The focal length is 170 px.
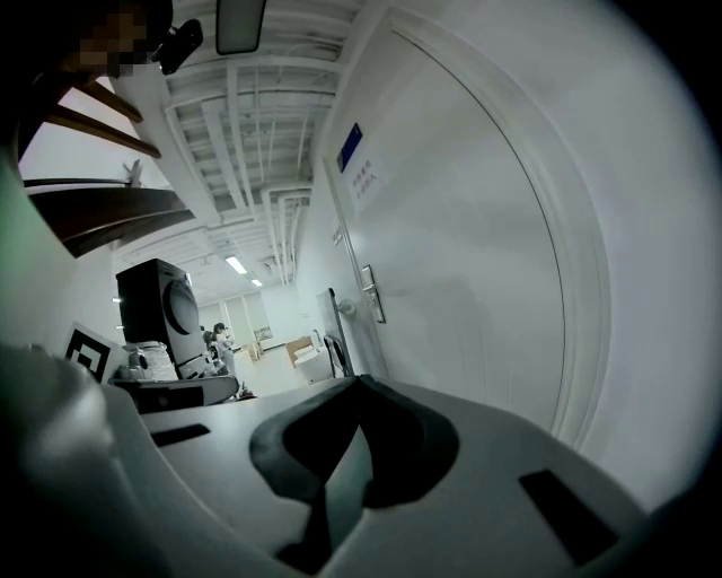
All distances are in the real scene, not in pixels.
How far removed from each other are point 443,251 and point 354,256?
645 mm

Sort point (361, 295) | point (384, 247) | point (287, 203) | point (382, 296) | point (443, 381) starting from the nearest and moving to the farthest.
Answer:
point (443, 381)
point (384, 247)
point (382, 296)
point (361, 295)
point (287, 203)

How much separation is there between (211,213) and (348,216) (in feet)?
5.702

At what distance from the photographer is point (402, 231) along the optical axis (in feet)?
2.059

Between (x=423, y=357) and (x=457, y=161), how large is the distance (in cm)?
72.2

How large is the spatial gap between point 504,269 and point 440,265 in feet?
0.657

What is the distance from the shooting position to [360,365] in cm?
162.3

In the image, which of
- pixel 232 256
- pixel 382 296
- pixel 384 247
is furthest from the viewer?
pixel 232 256

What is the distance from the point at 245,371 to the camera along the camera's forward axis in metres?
3.415

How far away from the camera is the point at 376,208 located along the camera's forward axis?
0.723m

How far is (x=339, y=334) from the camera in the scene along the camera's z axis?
122.8 cm

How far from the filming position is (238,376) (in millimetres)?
3242

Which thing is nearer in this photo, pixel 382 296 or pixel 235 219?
pixel 382 296

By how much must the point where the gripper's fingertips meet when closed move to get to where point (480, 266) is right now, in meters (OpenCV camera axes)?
(0.329, -0.120, 0.293)

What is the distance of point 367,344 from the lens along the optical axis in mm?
1316

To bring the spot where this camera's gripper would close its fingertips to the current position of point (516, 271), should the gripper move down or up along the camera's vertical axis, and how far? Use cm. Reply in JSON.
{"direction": "up", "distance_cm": 10.1}

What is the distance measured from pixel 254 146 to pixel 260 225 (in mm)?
1354

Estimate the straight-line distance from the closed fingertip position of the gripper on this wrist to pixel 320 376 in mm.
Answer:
2880

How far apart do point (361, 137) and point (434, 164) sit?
47.1 centimetres

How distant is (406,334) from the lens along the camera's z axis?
77.1 cm

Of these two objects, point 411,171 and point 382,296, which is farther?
point 382,296

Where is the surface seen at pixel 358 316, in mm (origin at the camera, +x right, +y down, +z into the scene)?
(-13, 197, 1333)

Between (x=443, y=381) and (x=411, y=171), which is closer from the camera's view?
(x=411, y=171)

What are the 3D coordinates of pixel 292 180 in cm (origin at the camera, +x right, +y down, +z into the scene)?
(-67.5, -112.6, 147.4)

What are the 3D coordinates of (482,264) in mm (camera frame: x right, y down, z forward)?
(324, -72, 393)

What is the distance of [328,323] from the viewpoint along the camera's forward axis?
1.453 metres

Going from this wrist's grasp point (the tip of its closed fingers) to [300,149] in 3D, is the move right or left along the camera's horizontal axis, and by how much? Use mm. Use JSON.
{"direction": "left", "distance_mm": 509}
